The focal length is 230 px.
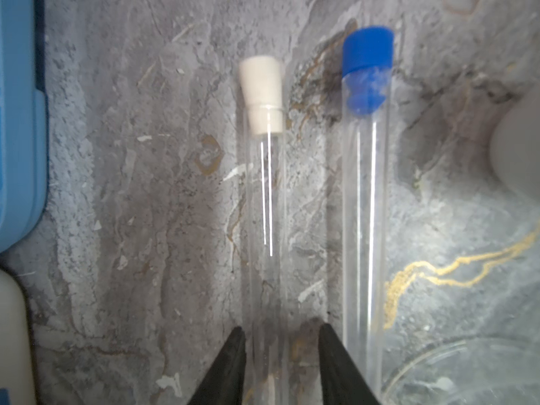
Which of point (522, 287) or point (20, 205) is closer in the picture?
point (522, 287)

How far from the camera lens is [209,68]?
9.0 cm

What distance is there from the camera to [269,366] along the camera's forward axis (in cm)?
10.1

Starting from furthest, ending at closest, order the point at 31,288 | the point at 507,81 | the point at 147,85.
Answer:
the point at 31,288 > the point at 147,85 > the point at 507,81

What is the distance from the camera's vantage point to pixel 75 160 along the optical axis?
106mm

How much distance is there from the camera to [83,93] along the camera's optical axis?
10.1cm

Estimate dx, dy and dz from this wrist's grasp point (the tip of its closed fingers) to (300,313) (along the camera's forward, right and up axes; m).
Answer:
(0.002, 0.009, 0.009)

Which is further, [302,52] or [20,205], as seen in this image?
[20,205]

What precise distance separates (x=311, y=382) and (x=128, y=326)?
0.293 feet

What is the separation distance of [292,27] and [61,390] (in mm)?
199

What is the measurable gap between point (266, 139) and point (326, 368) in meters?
0.081

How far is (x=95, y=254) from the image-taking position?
110 millimetres

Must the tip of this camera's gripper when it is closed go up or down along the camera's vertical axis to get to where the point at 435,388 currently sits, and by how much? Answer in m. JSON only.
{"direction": "down", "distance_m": 0.018}

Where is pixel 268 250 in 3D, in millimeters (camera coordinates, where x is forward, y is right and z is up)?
(94, 0, -19)

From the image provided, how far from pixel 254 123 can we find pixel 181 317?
0.087 metres

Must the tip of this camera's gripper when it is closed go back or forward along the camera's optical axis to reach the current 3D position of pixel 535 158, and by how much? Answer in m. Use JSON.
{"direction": "back", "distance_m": 0.039}

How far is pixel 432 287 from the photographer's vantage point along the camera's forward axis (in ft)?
0.275

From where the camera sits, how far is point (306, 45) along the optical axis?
0.272 feet

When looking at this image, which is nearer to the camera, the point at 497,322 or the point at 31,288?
the point at 497,322

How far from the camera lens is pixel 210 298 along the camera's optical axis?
10.2 centimetres

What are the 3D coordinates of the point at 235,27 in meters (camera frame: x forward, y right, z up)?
(0.087, -0.012, 0.061)

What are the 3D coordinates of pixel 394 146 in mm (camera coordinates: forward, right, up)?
(81, 45, 19)

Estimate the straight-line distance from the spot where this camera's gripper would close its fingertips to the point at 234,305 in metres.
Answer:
0.023

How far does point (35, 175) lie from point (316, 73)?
0.124 metres

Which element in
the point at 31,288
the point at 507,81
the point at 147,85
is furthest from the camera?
the point at 31,288

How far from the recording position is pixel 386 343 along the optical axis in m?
0.090

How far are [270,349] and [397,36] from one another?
0.124 meters
